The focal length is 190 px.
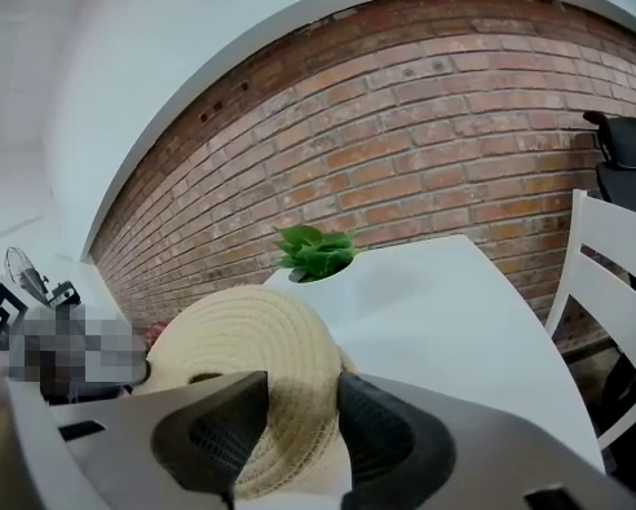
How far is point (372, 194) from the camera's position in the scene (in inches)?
21.88

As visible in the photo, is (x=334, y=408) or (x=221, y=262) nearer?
(x=334, y=408)

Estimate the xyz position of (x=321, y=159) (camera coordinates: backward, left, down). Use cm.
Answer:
(-56.0, -1.2, -28.2)

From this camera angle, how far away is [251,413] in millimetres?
73

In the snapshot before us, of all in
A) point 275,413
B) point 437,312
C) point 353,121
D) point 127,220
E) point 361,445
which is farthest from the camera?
point 127,220

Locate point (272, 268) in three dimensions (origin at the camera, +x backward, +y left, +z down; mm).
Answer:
(-745, 178, 51)

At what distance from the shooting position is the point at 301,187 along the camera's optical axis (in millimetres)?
604

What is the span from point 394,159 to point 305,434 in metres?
0.60

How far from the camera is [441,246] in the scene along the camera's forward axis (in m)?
0.46

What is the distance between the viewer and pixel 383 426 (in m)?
0.06

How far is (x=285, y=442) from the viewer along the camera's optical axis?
77 mm

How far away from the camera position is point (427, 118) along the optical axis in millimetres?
442

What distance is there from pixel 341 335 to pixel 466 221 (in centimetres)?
49.6

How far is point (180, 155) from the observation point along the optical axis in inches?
26.65

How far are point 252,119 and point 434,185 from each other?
0.58m

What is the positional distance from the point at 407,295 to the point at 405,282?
0.05m

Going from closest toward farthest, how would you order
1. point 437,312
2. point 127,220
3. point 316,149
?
point 437,312 < point 316,149 < point 127,220

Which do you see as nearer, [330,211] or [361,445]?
[361,445]

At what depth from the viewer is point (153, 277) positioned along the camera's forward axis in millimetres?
1063

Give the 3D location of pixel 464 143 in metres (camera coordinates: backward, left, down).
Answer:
(-0.433, -0.392, -0.306)

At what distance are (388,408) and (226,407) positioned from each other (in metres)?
0.06

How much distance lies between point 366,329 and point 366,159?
454 millimetres

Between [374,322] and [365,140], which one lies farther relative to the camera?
[365,140]
